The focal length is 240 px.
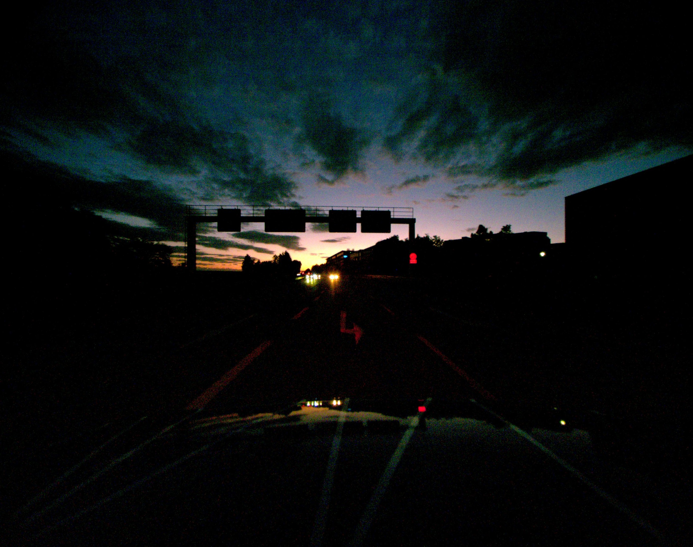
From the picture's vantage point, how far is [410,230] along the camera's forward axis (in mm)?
23865

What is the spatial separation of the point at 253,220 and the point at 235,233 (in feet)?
7.89

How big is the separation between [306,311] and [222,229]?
1750 centimetres

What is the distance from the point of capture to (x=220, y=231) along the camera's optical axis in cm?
2396

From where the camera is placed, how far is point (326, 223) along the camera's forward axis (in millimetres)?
23882

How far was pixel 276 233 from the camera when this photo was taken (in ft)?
79.2

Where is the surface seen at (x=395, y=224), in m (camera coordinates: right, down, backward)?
(4.78, -5.18, -24.29)

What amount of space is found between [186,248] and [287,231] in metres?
9.39

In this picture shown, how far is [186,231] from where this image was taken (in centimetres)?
2304

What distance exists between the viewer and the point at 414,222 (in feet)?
78.1

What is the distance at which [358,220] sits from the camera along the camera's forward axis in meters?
23.9

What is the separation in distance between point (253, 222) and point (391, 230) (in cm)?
1369

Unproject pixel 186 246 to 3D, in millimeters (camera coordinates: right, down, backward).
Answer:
(-15138, -2825, -22812)

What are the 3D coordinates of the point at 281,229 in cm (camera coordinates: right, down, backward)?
(-664, -461, -2421)

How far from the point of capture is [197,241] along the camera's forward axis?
78.7 feet

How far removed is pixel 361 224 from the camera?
24.4 m
